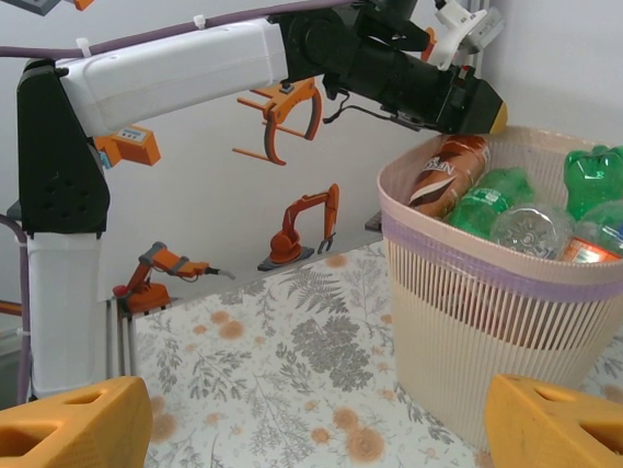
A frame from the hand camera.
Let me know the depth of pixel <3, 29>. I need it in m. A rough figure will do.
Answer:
0.55
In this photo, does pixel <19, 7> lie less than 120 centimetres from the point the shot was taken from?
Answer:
yes
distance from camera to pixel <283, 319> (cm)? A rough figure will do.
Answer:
71
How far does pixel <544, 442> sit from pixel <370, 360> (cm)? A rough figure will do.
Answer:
57
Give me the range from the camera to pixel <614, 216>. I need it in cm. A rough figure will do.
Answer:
37
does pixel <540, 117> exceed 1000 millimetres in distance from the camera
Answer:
no
